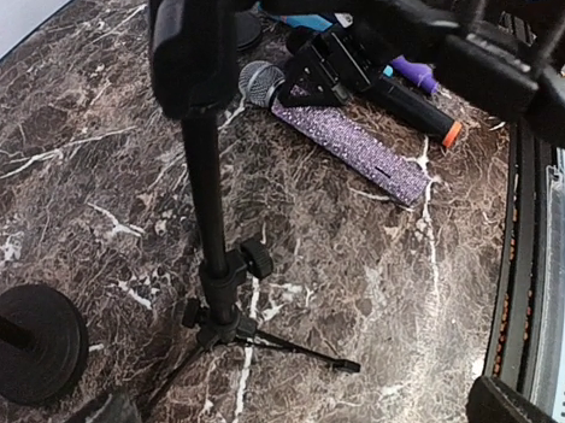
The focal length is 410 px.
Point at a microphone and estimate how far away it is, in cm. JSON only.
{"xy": [325, 125], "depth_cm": 42.6}
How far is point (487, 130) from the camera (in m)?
0.500
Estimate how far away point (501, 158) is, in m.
0.477
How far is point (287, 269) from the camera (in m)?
0.367
